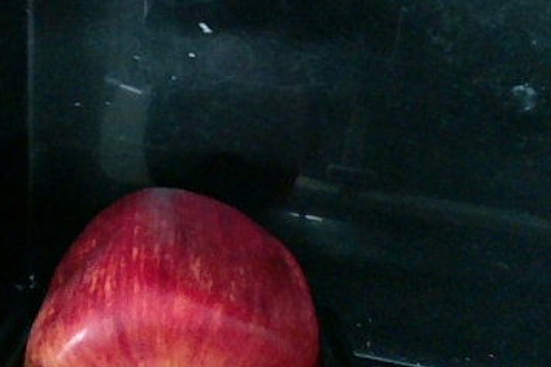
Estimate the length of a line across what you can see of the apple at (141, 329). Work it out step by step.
True size ≈ 6.2 cm
Edges: (31, 329), (318, 329)
Size in pixels = 318 − 31 = 287 px
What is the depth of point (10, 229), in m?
0.201
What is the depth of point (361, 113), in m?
0.184
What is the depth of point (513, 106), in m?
0.177
